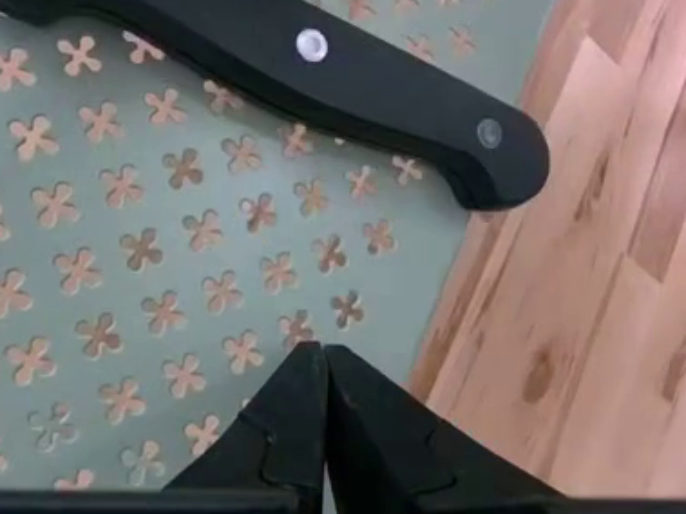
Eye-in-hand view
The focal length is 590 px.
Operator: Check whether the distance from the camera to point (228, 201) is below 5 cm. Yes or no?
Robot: No
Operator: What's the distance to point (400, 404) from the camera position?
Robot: About 8.1 cm
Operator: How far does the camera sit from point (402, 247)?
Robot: About 12.1 cm
